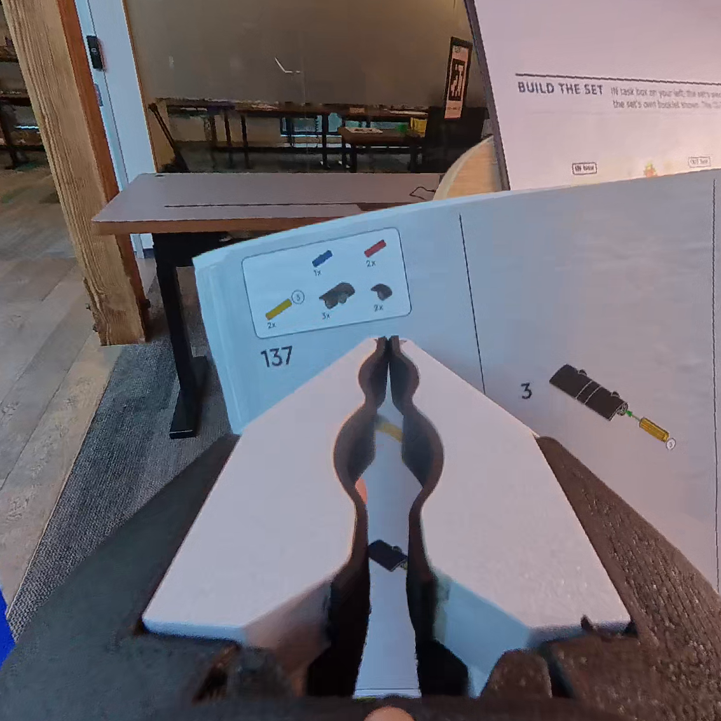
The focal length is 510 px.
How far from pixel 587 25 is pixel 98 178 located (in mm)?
2192

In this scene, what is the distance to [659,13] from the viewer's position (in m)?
0.220

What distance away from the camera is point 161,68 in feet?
10.321

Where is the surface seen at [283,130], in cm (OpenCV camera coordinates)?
(-46.5, -143.5, 337.6)

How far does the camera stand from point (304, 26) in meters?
3.151

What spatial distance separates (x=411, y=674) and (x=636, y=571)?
14.5 centimetres

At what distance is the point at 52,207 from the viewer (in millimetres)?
4686

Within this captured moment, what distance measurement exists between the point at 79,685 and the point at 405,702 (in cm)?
3.7

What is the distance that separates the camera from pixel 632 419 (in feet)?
0.579

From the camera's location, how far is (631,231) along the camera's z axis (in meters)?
0.169

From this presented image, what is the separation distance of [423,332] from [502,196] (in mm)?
49

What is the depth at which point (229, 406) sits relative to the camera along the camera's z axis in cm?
19.3

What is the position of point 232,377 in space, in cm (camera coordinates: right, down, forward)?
(-4.5, 0.7, 18.8)

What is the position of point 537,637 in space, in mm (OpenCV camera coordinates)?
(22, 35, 60)

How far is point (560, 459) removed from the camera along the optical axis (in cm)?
8.8

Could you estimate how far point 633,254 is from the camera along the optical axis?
0.170m
